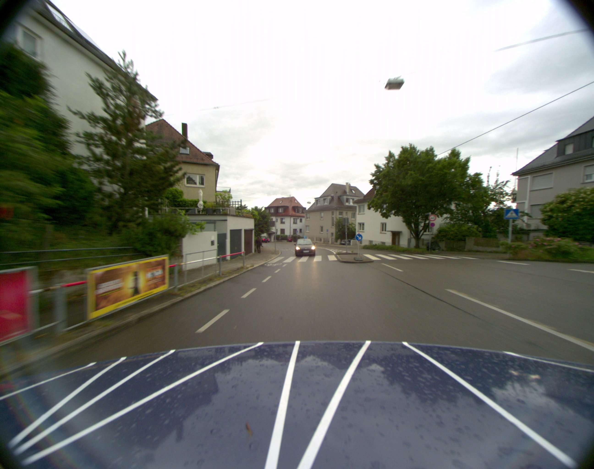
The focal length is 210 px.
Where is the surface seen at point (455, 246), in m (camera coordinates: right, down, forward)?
(16.39, 1.03, 21.68)

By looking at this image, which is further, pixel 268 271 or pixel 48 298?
pixel 268 271

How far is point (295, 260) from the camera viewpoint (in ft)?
49.0

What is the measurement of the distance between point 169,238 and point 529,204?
34.0m

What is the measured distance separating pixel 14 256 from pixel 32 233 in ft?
1.86

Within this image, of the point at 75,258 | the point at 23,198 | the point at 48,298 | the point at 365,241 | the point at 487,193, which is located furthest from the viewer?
the point at 365,241

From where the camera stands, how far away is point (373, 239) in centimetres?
3274

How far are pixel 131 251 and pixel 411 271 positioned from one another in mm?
10390

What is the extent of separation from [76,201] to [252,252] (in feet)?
46.2

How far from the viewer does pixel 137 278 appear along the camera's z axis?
4532 millimetres

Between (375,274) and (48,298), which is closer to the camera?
(48,298)

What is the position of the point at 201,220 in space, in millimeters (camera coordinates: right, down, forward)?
(-6268, -1042, 13501)

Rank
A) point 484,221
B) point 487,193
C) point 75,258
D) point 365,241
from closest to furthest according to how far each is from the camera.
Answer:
point 75,258 → point 487,193 → point 484,221 → point 365,241

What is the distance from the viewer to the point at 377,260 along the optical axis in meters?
13.4

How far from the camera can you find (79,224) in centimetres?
617

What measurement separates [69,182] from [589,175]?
34.9m

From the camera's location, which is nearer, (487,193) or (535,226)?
(487,193)

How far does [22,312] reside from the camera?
276cm

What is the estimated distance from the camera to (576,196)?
1452 centimetres

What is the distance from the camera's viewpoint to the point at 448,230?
25.8 m

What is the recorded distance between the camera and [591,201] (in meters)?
13.6

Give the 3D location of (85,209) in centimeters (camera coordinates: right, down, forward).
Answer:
(-616, -80, 605)

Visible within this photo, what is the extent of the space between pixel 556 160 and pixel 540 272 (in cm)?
2251
